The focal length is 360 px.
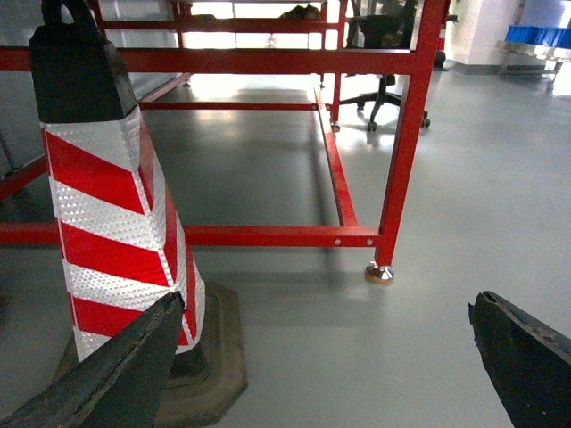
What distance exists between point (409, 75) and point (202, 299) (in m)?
0.58

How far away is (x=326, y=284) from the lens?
0.94 meters

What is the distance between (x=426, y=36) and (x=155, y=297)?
642mm

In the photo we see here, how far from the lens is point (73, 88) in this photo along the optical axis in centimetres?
44.0

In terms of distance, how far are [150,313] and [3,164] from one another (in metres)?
1.55

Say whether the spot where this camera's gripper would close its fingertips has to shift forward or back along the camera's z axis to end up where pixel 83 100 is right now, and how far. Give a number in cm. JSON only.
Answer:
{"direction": "forward", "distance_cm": 34.5}

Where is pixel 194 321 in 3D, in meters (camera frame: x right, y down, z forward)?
(-0.176, 0.181, 0.641)

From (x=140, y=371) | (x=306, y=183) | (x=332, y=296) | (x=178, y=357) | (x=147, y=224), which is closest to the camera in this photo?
(x=140, y=371)

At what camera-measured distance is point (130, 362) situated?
0.07 m

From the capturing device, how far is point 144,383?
3.07 inches

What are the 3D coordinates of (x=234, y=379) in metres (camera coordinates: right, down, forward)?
(-0.109, 0.299, 0.671)

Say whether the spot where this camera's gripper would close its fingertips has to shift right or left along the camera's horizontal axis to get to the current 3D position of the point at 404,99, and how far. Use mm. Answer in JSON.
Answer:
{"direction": "right", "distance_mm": 213}

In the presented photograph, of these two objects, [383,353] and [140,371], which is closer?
[140,371]

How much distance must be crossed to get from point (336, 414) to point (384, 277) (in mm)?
386

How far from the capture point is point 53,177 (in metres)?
0.48

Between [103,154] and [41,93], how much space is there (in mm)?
97

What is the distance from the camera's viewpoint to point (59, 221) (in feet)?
1.64

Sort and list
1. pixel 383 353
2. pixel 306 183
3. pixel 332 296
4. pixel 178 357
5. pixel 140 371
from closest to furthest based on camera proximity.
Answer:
pixel 140 371 → pixel 178 357 → pixel 383 353 → pixel 332 296 → pixel 306 183

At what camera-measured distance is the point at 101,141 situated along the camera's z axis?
46.6 cm

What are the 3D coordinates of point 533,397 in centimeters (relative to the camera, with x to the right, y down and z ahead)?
(5.3, 3.9, 7.8)

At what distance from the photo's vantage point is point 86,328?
57.1 centimetres

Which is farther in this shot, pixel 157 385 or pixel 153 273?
pixel 153 273

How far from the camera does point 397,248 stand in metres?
1.07

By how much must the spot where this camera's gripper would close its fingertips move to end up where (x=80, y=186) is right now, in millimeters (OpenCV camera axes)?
(-296, -70, 382)

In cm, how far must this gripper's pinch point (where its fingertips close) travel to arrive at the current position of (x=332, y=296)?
82.1

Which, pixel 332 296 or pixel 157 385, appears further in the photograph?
pixel 332 296
